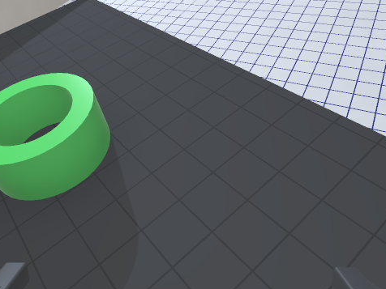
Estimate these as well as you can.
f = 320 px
How far should I advance the hand so its fingertips are level with the roll of tape near <43, 156>? No need to be exact.
The roll of tape near <43, 156> is 13 cm ahead.
Do you need to move left to be aligned with the roll of tape near <43, 156>?
Yes
